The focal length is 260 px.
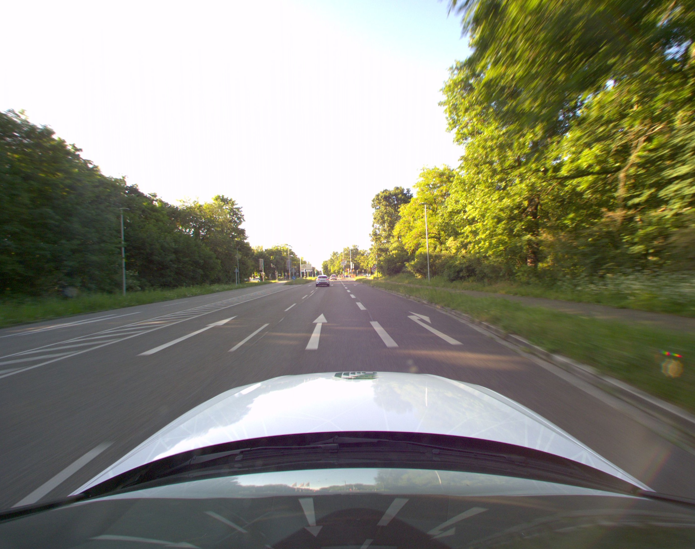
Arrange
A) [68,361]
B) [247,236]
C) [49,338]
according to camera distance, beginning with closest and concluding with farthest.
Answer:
[68,361], [49,338], [247,236]

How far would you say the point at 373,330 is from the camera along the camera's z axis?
286 inches

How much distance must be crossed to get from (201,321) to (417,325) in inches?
289

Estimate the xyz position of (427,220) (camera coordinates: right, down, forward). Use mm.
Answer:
(9018, -6194, 31102)

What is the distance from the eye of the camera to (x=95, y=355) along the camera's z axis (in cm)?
530

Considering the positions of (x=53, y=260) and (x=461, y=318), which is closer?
(x=461, y=318)

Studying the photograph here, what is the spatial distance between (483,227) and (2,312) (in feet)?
77.8

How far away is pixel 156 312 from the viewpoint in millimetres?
12711

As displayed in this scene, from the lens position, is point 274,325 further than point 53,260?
No

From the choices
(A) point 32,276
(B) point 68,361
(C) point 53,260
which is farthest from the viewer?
(C) point 53,260

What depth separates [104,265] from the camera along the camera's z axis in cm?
2101

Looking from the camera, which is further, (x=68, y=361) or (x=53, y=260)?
(x=53, y=260)

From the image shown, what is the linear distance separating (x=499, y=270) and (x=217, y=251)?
48.9 meters

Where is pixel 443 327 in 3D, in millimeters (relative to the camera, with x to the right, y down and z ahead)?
(2632, 1551, 7494)

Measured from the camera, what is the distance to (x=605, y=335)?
13.7 feet

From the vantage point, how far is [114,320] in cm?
1073

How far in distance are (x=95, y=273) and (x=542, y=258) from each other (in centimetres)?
3220

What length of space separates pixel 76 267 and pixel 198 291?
1071 centimetres

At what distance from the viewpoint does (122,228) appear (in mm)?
29132

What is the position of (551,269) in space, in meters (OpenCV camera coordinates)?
(9.97, -0.17, 12.98)

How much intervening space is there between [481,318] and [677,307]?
4.59 meters

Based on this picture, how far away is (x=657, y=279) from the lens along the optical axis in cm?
784

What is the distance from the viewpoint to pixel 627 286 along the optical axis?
8.33 meters
